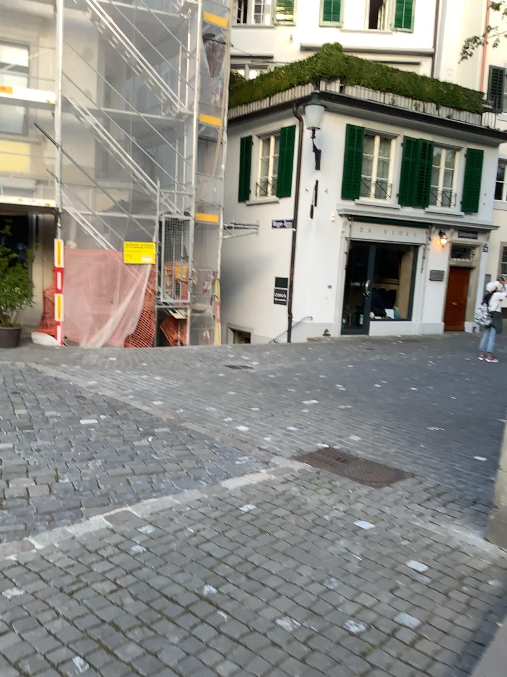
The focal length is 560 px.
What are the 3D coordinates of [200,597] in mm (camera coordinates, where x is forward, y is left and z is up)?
(2697, 247, -1271)

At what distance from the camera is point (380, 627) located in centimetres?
251

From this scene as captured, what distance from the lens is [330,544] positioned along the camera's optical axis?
10.9ft

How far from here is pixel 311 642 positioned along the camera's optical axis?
7.78 feet

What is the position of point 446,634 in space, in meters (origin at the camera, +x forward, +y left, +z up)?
(2.47, -0.85, -1.33)

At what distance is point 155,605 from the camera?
2609 mm

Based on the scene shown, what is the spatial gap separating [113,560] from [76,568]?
20cm

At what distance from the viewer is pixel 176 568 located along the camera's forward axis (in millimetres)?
2965

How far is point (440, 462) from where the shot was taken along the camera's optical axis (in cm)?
478

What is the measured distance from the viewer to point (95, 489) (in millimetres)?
3967

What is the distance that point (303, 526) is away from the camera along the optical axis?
356 centimetres

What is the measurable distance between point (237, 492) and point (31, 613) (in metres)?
1.83

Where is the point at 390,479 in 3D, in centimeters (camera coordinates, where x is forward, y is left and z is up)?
(443, -108, -116)

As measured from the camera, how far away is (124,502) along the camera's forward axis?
379cm
